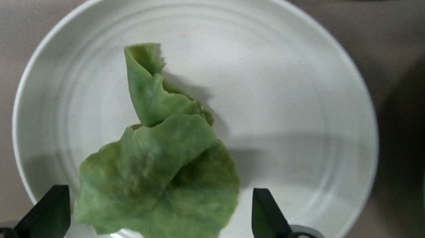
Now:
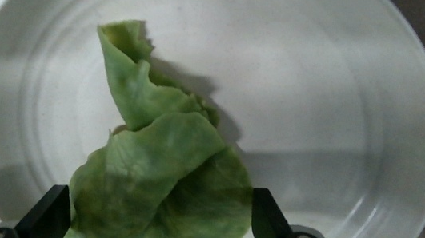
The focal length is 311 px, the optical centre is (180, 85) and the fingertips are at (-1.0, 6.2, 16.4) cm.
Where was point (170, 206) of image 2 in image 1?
[173, 189]
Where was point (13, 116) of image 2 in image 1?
[49, 117]
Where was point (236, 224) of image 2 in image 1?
[226, 205]
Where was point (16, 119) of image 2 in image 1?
[51, 119]
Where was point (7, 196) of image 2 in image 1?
[40, 179]
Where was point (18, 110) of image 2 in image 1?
[53, 113]
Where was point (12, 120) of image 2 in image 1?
[48, 121]
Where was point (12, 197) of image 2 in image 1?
[43, 179]
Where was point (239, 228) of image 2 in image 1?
[229, 208]
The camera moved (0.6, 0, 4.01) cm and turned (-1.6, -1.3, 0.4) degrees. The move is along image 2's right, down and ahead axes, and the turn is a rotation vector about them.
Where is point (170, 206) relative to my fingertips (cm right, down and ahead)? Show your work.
Same point in image 1: (173, 189)
Lens distortion: small
Corrected for the turn = (173, 189) rotated by (1.6, 1.3, -0.4) degrees = (181, 179)
Shift in y = 179 - 206 = -27 px
Pixels from centre = 179 - 85 = 94 px
Depth = (focal length × move down - pixels from centre × move ahead) / shift = (311 × 0 - 94 × 4.01) / (-27) = (0 - 376.94) / (-27) = -376.94 / (-27) = 14.0 cm
Right of the camera = (x - centre x) × depth / focal length = (170 - 180) × 14.0 / 311 = -0.5 cm
Down from the camera = (y - centre y) × depth / focal length = (206 - 85) × 14.0 / 311 = 5.4 cm
From the fingertips = (right, down, depth) - fingertips = (-0.5, 5.4, 14.0) - (-1.0, 6.2, 16.4) = (0.5, -0.8, -2.4) cm
Would closing now pinch that exact spot? yes
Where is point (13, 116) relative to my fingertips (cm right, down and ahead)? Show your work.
Same point in image 1: (49, 117)
Lens distortion: small
Corrected for the turn = (49, 117) rotated by (1.6, 1.3, -0.4) degrees = (58, 109)
Shift in x = 58 - 13 = 45 px
Pixels from centre = 58 - 180 = -122 px
Depth = (focal length × move right - pixels from centre × move ahead) / shift = (311 × 0.6 - (-122) × 4.01) / 45 = (186.6 - (-489.22)) / 45 = 675.82 / 45 = 15.0 cm
Right of the camera = (x - centre x) × depth / focal length = (13 - 180) × 15.0 / 311 = -8.1 cm
Down from the camera = (y - centre y) × depth / focal length = (116 - 85) × 15.0 / 311 = 1.5 cm
From the fingertips = (right, down, depth) - fingertips = (-8.1, 1.5, 15.0) - (-1.0, 6.2, 16.4) = (-7.1, -4.7, -1.4) cm
Would closing now pinch that exact spot? no
